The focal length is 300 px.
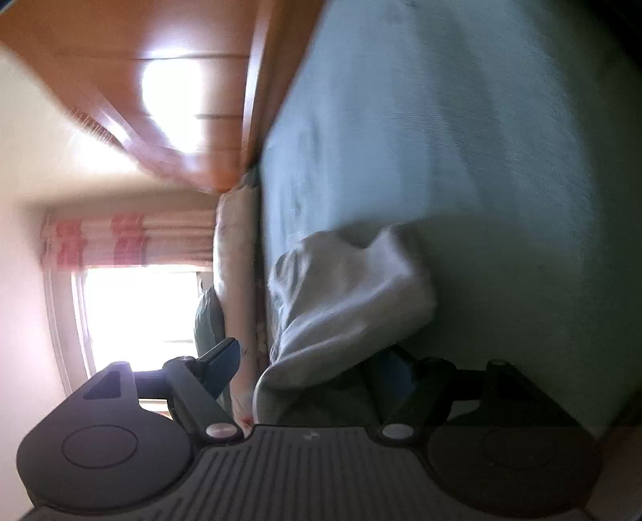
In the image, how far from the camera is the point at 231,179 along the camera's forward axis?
126.1 cm

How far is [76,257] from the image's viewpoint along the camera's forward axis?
2130 millimetres

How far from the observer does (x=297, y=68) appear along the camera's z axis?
360mm

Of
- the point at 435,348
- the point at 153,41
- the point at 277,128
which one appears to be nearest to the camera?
the point at 435,348

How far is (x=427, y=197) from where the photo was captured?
5.09 inches

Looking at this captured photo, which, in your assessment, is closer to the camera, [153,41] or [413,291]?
[413,291]

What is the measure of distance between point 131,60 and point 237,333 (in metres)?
0.929

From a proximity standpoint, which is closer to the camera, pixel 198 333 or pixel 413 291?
pixel 413 291

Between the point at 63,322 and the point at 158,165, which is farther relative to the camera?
the point at 63,322

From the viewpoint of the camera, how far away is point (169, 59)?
353 millimetres

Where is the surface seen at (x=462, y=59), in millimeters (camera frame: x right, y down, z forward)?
(61, -87, 86)

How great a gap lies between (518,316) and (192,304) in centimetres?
285.9

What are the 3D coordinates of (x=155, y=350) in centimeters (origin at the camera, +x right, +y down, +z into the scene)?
(-152.0, 74.0, 260.6)

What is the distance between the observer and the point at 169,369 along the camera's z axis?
8.1 cm

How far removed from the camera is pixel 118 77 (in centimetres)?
39.5

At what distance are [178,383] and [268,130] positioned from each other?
0.701 m

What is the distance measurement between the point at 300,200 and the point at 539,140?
33.5cm

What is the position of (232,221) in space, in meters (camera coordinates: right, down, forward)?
(-0.276, -0.193, 1.030)

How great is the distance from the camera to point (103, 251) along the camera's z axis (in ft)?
7.197

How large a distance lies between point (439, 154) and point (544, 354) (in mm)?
92

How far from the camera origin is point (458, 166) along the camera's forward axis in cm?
10.5

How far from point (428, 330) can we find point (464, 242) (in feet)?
0.144

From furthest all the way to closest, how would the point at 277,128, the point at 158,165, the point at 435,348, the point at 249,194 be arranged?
the point at 158,165
the point at 249,194
the point at 277,128
the point at 435,348
